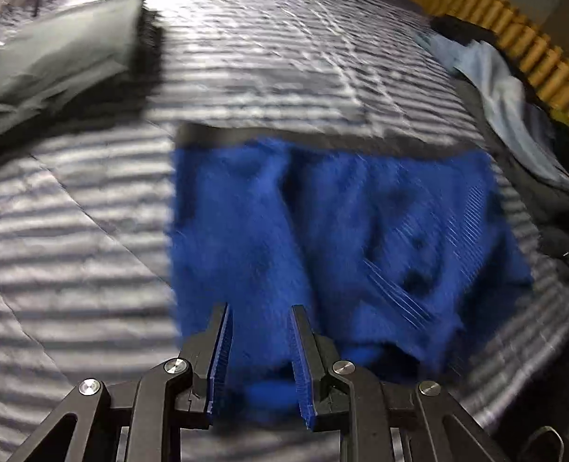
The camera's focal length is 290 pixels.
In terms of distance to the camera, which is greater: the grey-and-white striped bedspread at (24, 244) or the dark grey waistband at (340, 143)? dark grey waistband
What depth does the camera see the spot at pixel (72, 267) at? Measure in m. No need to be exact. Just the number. 0.18
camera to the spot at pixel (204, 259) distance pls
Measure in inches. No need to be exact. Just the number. 8
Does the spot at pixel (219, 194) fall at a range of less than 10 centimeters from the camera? no
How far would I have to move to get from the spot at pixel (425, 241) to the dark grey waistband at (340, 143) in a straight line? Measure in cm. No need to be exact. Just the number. 13
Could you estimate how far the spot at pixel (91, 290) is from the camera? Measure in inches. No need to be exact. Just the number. 7
